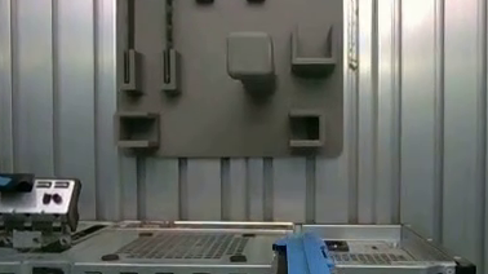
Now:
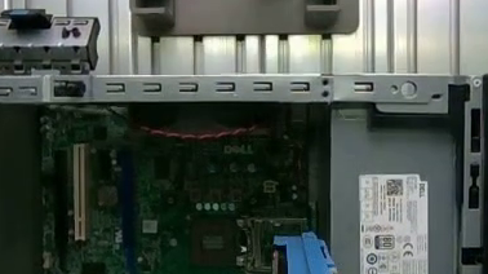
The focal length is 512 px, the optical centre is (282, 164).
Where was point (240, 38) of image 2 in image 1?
[225, 159]
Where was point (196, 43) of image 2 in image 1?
[181, 163]
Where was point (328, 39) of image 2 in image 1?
[312, 161]
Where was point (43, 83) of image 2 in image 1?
[21, 269]
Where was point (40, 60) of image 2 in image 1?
[21, 222]
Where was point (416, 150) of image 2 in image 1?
out of view
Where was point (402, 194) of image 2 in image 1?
out of view
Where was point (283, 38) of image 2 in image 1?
[267, 160]
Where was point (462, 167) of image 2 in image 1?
out of view
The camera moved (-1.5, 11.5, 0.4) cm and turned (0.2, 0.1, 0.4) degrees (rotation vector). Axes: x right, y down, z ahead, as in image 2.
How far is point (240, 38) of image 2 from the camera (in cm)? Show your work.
In image 1: (225, 159)
Lens distortion: small
Without the rotation = (225, 159) rotated by (-0.2, -0.1, -0.4) degrees = (224, 161)
Shift in y = 161 - 38 = 123 px
Pixels from centre = 161 - 164 = -3 px
Depth = (focal length × move down - pixels from centre × move ahead) / shift = (512 × 11.5 - (-3) × 0.4) / 123 = (5888 - (-1.2)) / 123 = 5889.2 / 123 = 47.9 cm
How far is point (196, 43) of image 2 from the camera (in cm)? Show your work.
In image 1: (181, 163)
Lens distortion: small
Without the rotation = (181, 163) rotated by (-0.2, -0.1, -0.4) degrees = (180, 165)
Shift in y = 165 - 43 = 122 px
Pixels from centre = 165 - 164 = 1 px
Depth = (focal length × move down - pixels from centre × move ahead) / shift = (512 × 11.5 - 1 × 0.4) / 122 = (5888 - 0.4) / 122 = 5887.6 / 122 = 48.3 cm
